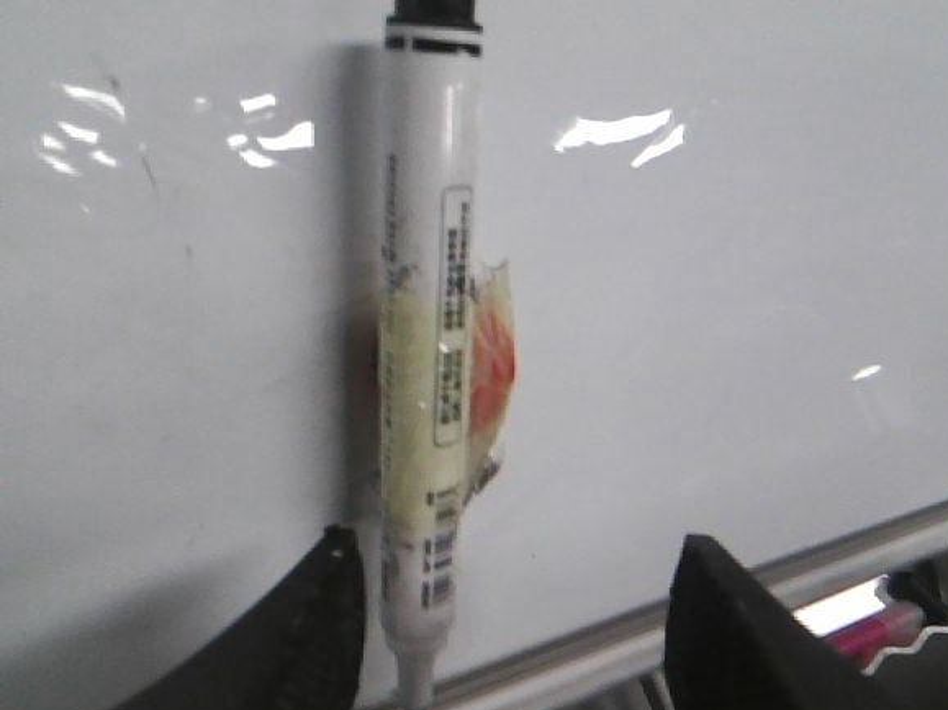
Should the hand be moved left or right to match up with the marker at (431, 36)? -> Easy: left.
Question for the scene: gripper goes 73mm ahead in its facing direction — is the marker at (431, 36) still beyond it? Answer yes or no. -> No.
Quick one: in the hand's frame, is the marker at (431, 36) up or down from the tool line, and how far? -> Go 74mm up.
